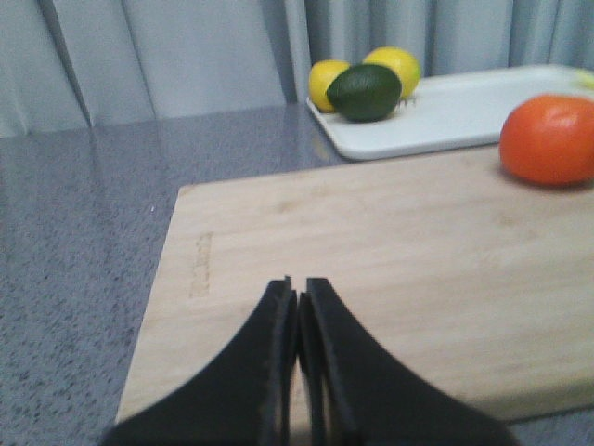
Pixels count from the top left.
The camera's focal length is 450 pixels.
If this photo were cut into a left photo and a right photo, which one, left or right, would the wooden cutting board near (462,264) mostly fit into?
right
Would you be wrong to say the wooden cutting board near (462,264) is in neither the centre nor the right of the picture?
yes
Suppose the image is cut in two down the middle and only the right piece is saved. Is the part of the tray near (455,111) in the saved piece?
yes
